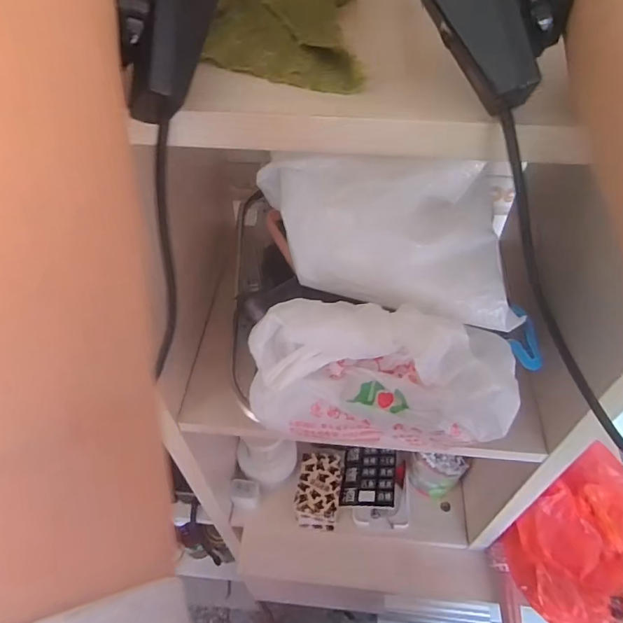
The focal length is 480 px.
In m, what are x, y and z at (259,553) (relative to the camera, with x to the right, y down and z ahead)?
(-0.078, 0.363, 0.714)

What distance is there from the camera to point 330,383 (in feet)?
1.13

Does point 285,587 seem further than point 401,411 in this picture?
Yes

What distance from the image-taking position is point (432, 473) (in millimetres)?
678

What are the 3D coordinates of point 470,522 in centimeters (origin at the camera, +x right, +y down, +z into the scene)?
(23.1, 30.6, 69.0)

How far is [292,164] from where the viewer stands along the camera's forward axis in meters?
0.34

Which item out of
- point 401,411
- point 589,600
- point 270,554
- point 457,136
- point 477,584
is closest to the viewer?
point 457,136

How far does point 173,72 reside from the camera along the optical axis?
19.0cm

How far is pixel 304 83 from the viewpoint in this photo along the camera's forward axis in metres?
0.23

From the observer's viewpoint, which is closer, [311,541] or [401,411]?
[401,411]

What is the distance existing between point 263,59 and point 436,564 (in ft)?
2.27

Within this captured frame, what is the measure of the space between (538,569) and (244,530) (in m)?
0.40

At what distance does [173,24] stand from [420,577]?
74.2 cm

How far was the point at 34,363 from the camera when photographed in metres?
0.12

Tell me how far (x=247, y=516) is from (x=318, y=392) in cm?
44.7

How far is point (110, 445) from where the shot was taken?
13.9cm

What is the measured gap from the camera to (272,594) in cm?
73.2

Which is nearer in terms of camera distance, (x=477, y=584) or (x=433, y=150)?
(x=433, y=150)

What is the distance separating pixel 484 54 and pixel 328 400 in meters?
0.23

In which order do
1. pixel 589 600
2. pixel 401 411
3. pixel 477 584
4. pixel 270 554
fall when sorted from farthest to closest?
pixel 270 554 > pixel 477 584 > pixel 589 600 > pixel 401 411

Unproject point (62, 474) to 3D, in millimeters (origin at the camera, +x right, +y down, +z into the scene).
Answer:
(-65, 43, 125)

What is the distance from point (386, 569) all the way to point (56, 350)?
71.0cm

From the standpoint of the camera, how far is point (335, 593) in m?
0.73
